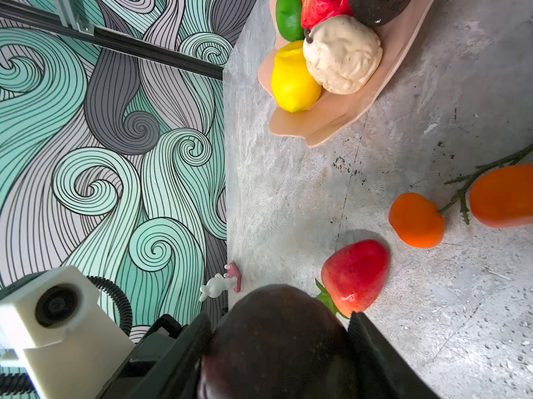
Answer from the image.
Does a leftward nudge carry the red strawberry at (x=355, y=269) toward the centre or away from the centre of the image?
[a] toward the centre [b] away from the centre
a
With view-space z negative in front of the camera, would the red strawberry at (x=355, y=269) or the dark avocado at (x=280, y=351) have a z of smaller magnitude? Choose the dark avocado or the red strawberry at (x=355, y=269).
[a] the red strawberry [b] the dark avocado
b
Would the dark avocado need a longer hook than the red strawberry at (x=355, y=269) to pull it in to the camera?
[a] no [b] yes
a
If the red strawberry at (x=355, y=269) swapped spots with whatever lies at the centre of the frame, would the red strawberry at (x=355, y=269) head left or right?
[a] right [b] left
b
